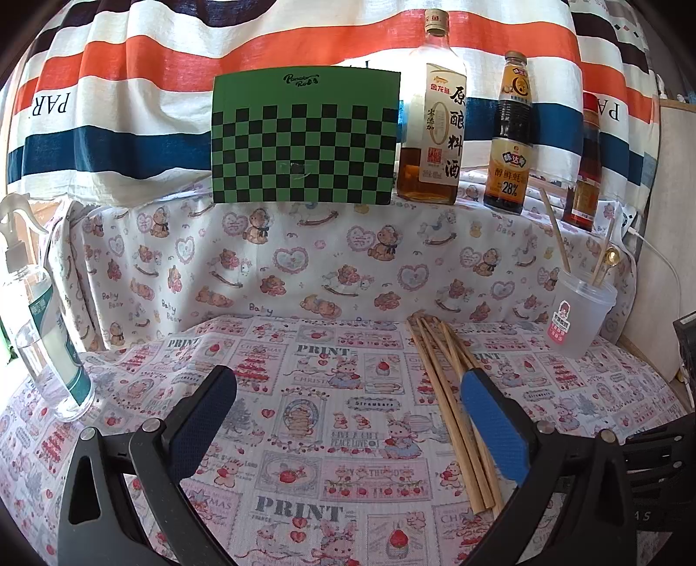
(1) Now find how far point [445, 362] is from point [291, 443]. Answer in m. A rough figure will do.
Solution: 0.17 meters.
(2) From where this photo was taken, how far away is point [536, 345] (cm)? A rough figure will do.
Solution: 28 centimeters.
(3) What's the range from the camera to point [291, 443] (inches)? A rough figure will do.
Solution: 7 inches.
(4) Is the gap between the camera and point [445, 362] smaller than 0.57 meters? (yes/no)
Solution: Yes.
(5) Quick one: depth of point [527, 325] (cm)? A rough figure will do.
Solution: 32 centimeters.
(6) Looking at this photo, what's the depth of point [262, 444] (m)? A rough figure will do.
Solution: 0.16 meters.
